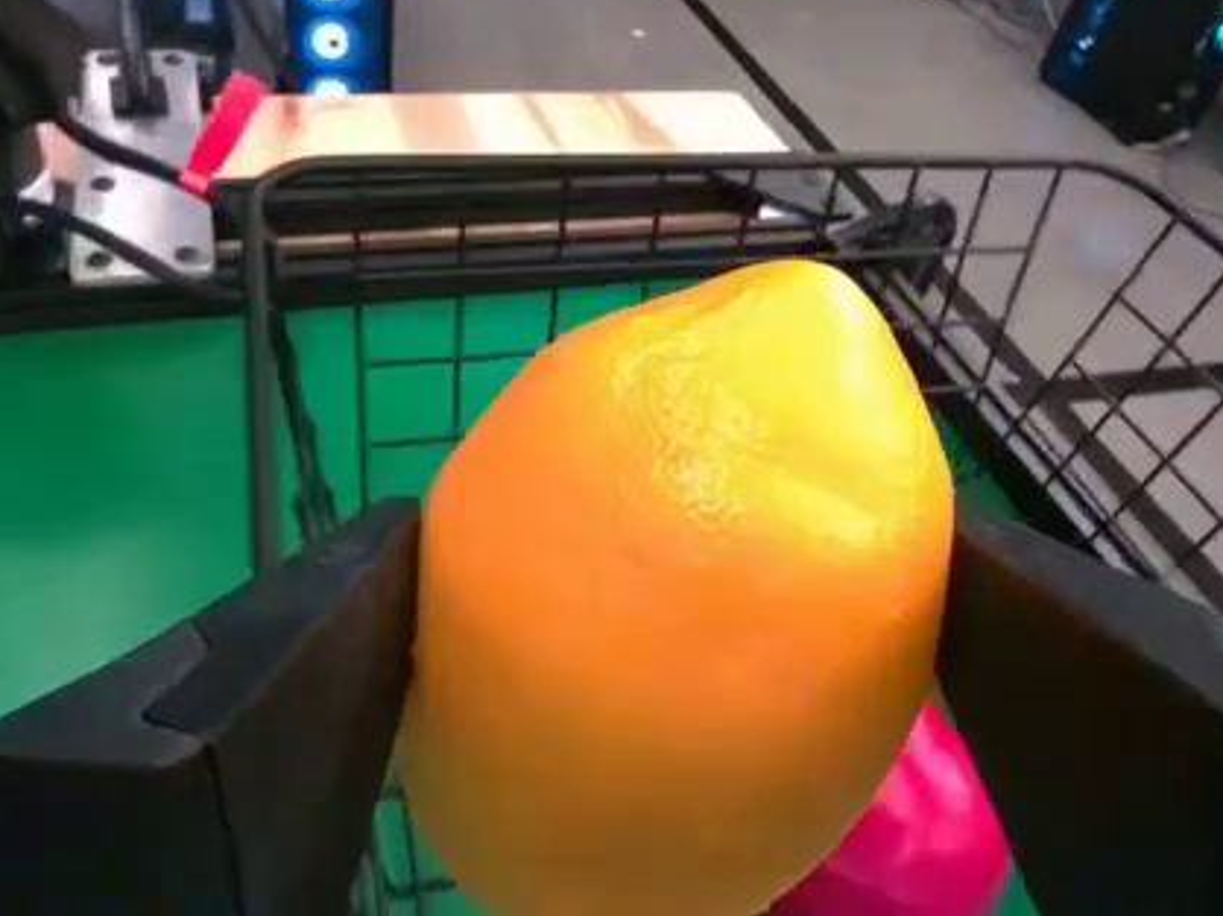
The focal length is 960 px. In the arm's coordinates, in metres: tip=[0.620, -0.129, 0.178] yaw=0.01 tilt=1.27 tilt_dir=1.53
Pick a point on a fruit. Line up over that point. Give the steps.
Fruit: at (686, 592)
Going straight down, the gripper lands at: (693, 554)
Gap right in the picture ≈ -0.004 m
Gap up in the picture ≈ -0.018 m
Picture right, in the arm's axes = (cos(yaw), sin(yaw)) = (cos(0.01), sin(0.01)) = (1.000, 0.010)
Picture up, in the arm's axes = (-sin(yaw), cos(yaw)) = (-0.010, 1.000)
Move = gap right × picture right + gap up × picture up = -0.004 × (1.000, 0.010) + (-0.018) × (-0.010, 1.000) = (-0.004, -0.018) m
Target = tip + move = (0.620, -0.129) + (-0.004, -0.018) = (0.616, -0.147) m
Length of the move = √((-0.004)² + (-0.018)²) = 0.018 m
Lined up before the move (within 0.02 m)? 0.018 < 0.02, so yes
